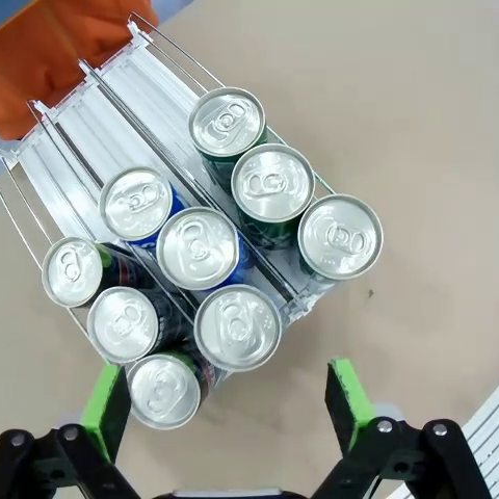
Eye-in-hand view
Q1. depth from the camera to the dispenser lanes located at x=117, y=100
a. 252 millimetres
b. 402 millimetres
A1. b

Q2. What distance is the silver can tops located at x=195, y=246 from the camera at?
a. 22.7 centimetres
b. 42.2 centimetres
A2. a

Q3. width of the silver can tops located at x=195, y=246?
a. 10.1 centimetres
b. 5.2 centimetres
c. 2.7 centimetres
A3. b

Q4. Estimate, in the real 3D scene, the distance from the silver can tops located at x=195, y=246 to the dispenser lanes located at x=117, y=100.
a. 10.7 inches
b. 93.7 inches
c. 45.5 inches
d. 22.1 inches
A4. a

